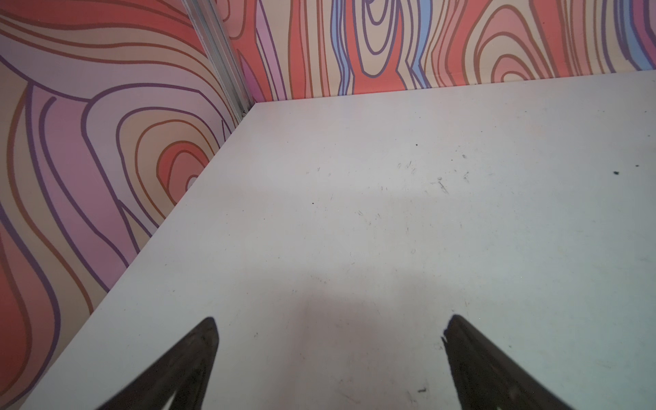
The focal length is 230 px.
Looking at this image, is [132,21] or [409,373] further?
[132,21]

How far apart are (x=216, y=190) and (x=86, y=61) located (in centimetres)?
18.2

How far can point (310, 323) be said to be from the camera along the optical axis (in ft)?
0.555

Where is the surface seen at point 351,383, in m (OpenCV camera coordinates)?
(0.013, 0.106, 0.142)

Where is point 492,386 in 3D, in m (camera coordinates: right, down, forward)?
(0.049, 0.052, 0.069)

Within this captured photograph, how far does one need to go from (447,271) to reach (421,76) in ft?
1.106

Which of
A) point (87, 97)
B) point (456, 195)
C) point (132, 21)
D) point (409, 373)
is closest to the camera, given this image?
point (409, 373)

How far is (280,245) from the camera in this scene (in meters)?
0.220

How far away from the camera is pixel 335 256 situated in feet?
0.662

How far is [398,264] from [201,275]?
7.03 inches

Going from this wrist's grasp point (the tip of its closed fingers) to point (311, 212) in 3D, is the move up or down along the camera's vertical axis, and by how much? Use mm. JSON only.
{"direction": "up", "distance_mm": 40}

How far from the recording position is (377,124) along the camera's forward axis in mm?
326

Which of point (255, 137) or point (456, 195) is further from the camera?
point (255, 137)

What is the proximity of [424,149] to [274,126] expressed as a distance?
0.234 metres

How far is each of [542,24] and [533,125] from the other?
168 millimetres

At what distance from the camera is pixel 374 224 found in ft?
0.708

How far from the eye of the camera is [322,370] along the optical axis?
0.149m

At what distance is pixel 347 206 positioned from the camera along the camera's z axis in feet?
0.774

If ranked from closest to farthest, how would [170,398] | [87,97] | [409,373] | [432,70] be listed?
[170,398]
[409,373]
[87,97]
[432,70]

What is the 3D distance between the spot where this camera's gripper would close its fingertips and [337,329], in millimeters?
78

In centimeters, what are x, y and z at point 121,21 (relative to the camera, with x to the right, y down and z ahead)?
(-25.5, -20.4, 27.8)

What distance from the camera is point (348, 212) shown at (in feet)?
0.758

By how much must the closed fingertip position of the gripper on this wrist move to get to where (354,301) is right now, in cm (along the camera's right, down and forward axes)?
(1.9, 2.0, 8.0)

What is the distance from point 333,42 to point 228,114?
24.0cm

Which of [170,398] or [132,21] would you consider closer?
[170,398]

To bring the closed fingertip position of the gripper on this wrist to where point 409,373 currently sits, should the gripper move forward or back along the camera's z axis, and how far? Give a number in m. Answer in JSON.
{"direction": "forward", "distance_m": 0.046}

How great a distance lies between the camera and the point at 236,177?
303 mm
